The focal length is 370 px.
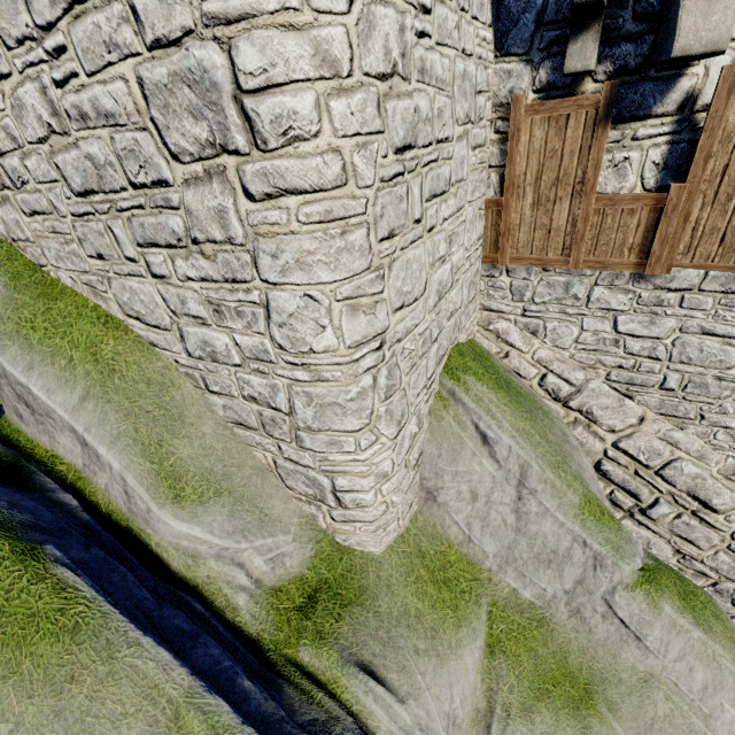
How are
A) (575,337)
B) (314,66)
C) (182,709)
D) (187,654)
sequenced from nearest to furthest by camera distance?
1. (314,66)
2. (182,709)
3. (187,654)
4. (575,337)

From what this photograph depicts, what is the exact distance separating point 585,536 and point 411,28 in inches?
223

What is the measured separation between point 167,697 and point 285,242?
345 centimetres

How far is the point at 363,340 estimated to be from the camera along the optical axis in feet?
10.5

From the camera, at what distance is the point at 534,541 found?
4.94m

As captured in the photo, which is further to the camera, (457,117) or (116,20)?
(457,117)

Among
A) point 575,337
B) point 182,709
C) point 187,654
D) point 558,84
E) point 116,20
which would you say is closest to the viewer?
point 116,20

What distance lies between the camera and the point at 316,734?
327 cm

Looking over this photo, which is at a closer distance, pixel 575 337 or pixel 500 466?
pixel 500 466

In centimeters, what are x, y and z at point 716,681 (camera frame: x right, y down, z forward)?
(439, 396, 463)

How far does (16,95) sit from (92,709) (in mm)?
4872

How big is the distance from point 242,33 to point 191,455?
3.81 m

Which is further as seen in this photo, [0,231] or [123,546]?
[0,231]

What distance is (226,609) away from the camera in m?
3.97

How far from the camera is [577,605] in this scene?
15.6ft

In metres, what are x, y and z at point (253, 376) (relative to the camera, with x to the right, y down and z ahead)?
(-1.13, 0.09, 3.65)

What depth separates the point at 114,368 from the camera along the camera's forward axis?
4.16 metres

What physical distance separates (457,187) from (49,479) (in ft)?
18.6

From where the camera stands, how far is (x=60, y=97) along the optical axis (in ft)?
9.44

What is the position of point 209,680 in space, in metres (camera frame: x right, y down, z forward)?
(-1.30, 2.58, 3.03)

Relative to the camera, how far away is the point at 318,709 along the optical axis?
3.52 meters

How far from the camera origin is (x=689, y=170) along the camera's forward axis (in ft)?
14.2

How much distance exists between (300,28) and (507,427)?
14.9ft
